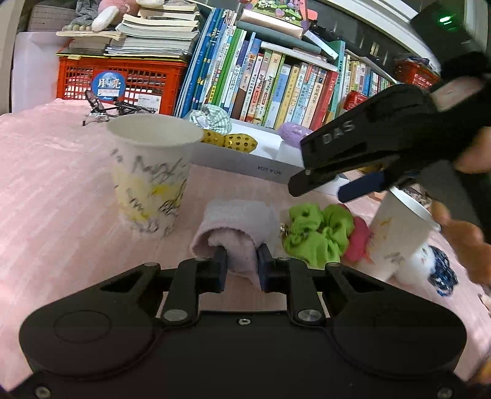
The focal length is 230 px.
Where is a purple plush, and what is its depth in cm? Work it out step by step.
Position in the image: (290, 132)
Opposite edges: (288, 144), (297, 124)
Apparent size = sqrt((297 - 288)^2 + (144 - 124)^2) = 22 px
Actual size ≈ 3.7 cm
Distance from the camera = focal length * actual size / apparent size = 230 * 3.7 / 22 = 38.7 cm
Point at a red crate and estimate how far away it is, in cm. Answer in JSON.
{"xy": [150, 76], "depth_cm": 45.1}
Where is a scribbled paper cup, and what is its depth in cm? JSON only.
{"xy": [152, 151], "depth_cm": 13.5}
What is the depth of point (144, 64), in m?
0.431
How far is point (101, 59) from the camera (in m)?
0.402
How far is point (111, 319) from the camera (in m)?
0.050
